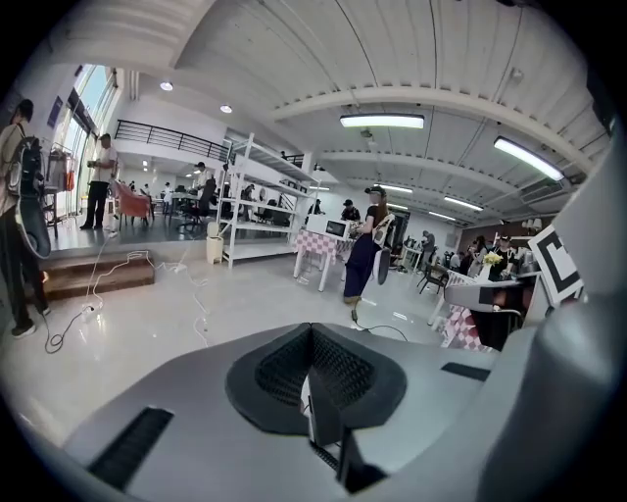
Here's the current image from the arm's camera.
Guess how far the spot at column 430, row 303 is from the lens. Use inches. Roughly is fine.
90 in
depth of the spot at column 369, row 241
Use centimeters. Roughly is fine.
170 cm
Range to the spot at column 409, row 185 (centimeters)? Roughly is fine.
419 cm
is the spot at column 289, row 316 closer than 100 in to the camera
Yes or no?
Yes
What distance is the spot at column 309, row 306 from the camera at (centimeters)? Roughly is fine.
167 cm
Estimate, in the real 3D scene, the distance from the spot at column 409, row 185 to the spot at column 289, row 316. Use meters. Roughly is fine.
5.40 m
